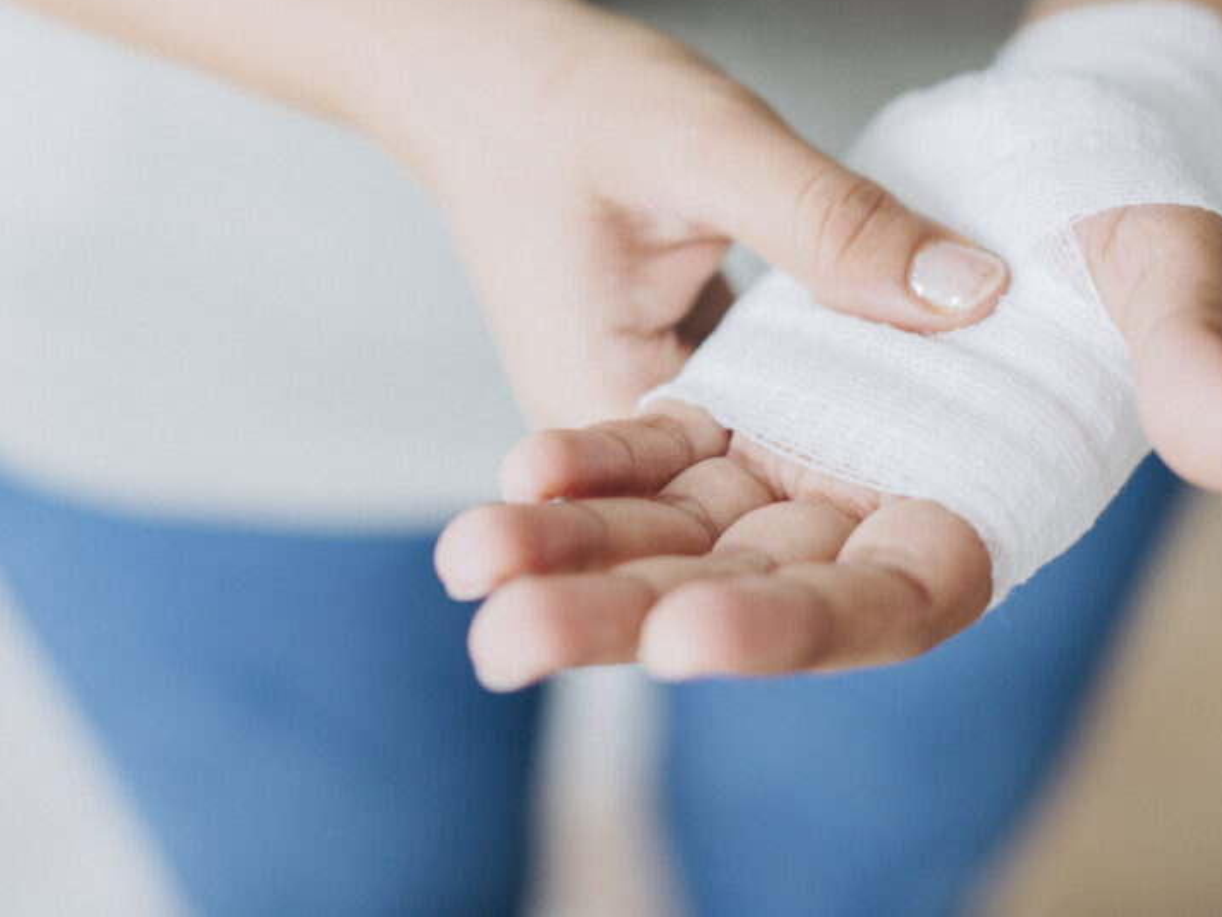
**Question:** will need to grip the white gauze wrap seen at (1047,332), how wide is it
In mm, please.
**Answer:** ~83 millimeters

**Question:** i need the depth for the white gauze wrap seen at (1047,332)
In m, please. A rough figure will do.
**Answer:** ~0.43 meters

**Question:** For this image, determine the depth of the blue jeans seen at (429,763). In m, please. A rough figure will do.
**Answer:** ~0.70 meters

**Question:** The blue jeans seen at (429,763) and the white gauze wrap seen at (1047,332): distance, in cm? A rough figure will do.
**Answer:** ~34 centimeters

